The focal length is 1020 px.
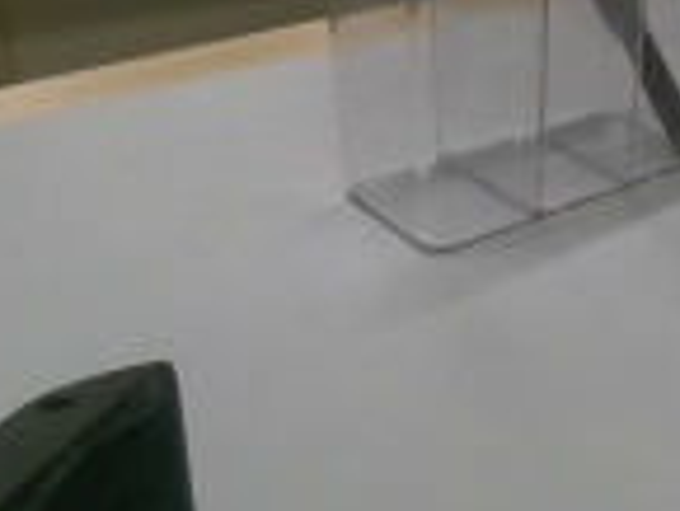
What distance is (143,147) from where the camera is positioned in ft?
1.349

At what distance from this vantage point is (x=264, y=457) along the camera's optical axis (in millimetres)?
252

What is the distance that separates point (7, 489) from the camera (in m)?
0.073

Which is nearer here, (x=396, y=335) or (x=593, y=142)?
(x=396, y=335)

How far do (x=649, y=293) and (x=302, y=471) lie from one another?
0.121 metres

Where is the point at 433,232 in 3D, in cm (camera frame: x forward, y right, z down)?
(32.3, 3.0, -0.7)

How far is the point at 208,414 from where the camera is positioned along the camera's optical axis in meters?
0.269

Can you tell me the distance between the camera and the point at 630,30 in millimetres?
323

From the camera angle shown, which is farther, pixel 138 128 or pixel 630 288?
pixel 138 128

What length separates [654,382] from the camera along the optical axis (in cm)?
26.1

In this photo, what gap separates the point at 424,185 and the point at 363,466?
0.343ft

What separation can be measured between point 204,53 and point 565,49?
0.285 m

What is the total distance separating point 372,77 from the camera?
0.326 m

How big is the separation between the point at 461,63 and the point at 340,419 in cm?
10.9

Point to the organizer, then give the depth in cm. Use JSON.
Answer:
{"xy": [461, 100], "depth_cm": 30.4}

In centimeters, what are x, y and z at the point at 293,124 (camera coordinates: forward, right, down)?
(42.1, -1.6, -5.1)

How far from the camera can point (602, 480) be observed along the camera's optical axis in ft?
0.761
